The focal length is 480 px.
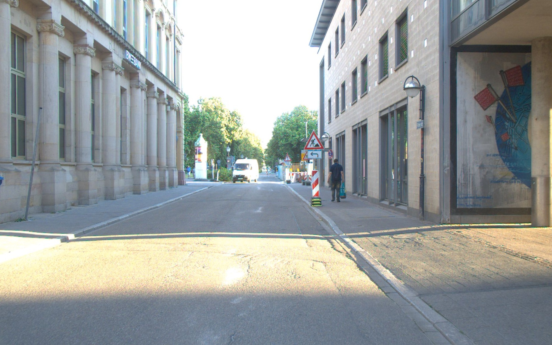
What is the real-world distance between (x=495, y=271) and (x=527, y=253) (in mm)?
1419

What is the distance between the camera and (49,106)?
15.7 meters

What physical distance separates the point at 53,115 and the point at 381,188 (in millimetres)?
11837

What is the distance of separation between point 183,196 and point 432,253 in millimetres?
20340

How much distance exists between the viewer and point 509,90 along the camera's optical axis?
11807 mm

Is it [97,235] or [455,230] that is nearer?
[455,230]

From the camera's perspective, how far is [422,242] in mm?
9551

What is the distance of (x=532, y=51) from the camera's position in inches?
451

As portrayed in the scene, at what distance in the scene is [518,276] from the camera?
21.0 feet

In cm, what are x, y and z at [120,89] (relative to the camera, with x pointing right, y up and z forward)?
(-734, 375, 2278)

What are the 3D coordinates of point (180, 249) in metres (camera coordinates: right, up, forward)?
(-1.87, -1.43, 9.43)

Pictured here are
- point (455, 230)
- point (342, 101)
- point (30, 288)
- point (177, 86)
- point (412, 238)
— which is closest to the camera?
point (30, 288)

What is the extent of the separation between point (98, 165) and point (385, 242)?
1484 centimetres

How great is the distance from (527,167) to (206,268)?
8.61m

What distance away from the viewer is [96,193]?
63.6ft

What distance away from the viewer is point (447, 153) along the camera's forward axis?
11.8 metres

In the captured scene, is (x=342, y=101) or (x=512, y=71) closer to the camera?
(x=512, y=71)

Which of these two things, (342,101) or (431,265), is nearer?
(431,265)

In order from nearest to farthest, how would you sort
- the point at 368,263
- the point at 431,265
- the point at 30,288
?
the point at 30,288 → the point at 431,265 → the point at 368,263

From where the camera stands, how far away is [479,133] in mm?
11816

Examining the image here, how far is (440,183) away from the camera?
11937 mm

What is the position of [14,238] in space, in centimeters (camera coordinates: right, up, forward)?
(-583, -140, 1078)

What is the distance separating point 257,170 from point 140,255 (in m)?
47.6
